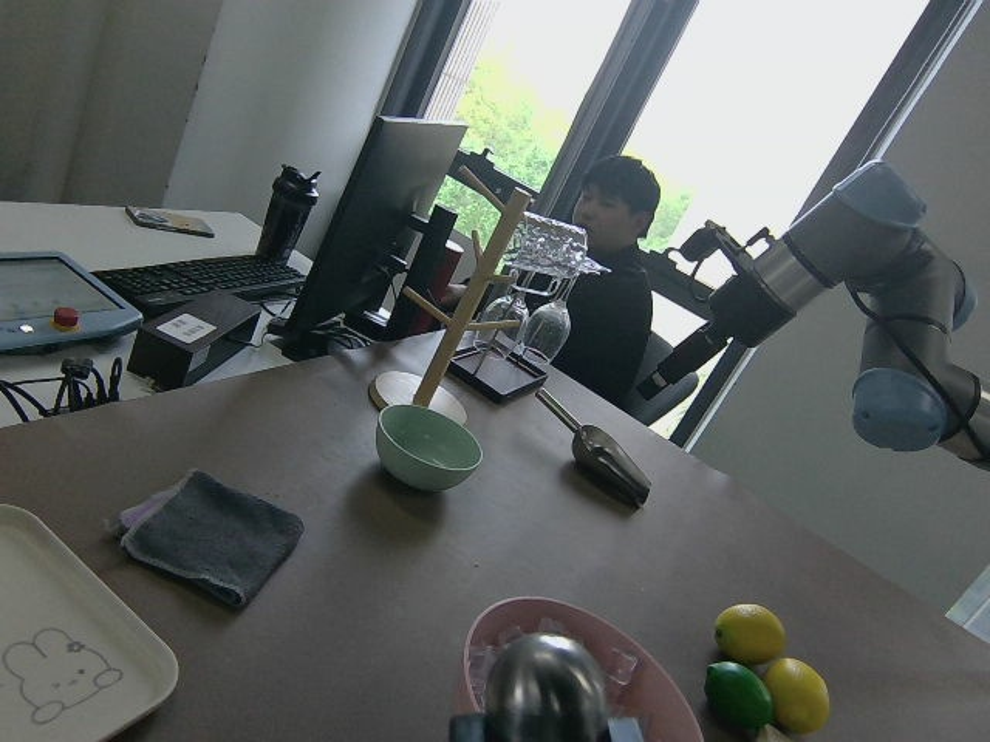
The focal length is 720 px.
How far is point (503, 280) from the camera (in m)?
0.907
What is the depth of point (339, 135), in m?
2.842
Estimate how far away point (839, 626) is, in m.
1.020
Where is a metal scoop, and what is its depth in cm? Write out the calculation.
Position in the image: (596, 452)
Opposite edges: (536, 394), (645, 498)
Apparent size = sqrt((645 - 536)**2 + (498 - 394)**2) = 151 px
Actual size ~ 23.0 cm
Depth = focal length * actual size / apparent size = 720 * 23.0 / 151 = 109.7 cm
